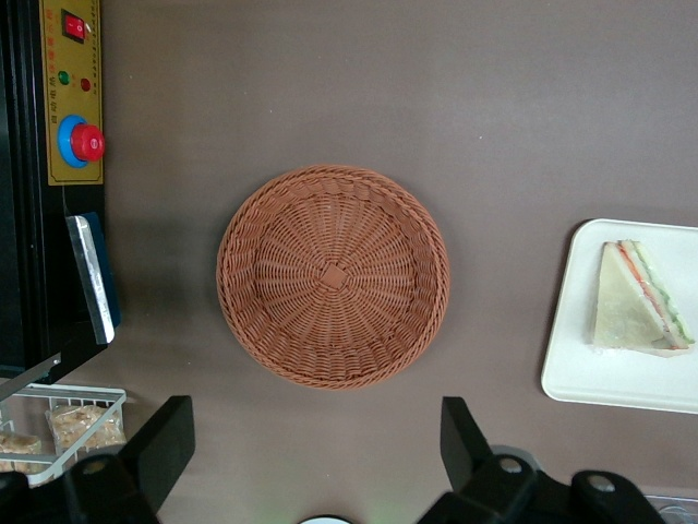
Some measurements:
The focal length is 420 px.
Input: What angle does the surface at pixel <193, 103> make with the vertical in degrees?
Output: 90
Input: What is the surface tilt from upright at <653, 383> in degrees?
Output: 89
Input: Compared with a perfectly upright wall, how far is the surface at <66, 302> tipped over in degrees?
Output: 5
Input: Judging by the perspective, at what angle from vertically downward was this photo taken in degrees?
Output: 14
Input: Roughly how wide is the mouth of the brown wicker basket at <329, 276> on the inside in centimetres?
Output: 27.5
